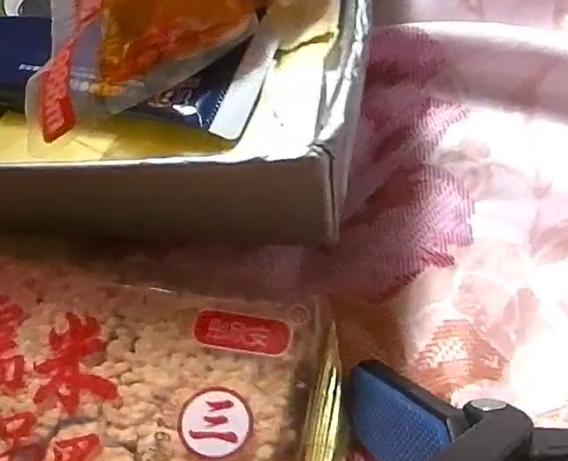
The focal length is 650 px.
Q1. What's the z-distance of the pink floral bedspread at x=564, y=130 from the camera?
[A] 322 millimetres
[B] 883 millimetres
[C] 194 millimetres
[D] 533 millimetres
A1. C

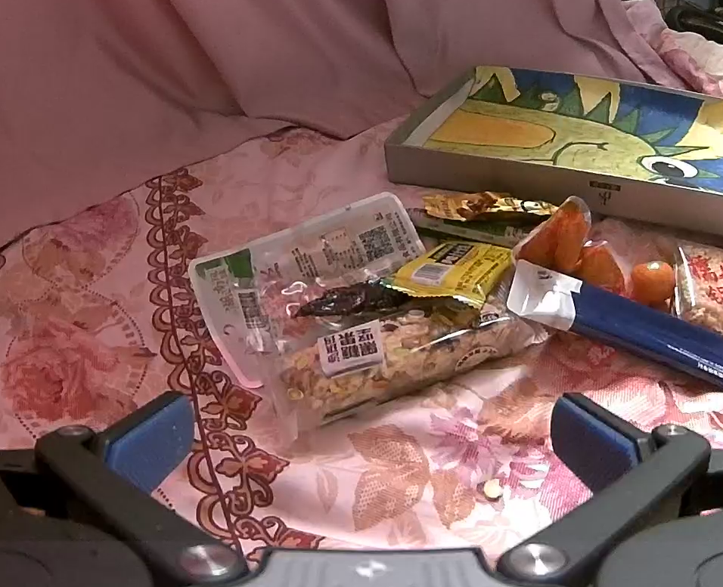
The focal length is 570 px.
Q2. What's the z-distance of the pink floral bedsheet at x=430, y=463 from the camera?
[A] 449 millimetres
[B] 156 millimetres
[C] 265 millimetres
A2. C

